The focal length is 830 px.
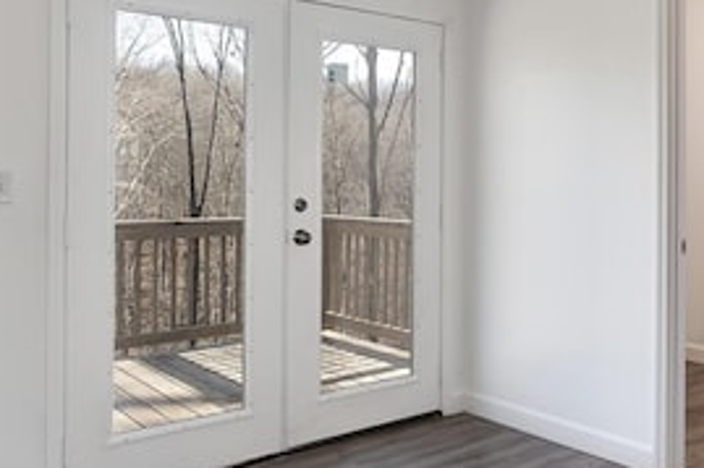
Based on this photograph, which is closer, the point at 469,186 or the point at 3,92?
the point at 3,92

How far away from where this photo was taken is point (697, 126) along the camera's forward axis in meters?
5.25

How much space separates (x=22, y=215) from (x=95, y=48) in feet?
2.17

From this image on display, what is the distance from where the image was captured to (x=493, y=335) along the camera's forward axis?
166 inches

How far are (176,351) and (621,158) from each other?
79.8 inches

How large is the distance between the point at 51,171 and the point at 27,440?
3.11 feet

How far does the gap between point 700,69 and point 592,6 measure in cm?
204

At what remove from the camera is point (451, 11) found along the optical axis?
417 centimetres

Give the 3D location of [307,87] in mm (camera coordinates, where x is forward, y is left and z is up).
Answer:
(3715, 186, 664)

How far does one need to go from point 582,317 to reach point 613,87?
3.47 ft

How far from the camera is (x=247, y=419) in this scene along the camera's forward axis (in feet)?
12.1

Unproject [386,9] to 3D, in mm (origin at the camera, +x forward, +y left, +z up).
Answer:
(3927, -172, 1093)

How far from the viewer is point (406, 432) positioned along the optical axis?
4064 mm

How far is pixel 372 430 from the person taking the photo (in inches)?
161

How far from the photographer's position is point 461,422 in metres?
4.20

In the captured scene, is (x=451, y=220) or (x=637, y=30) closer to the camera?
(x=637, y=30)

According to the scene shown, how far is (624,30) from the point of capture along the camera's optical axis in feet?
11.2

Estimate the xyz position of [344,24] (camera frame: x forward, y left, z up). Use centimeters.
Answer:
(381, 3, 98)

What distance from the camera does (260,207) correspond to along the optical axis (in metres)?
3.63

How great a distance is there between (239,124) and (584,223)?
1.59m

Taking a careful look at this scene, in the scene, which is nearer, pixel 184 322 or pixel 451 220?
pixel 184 322
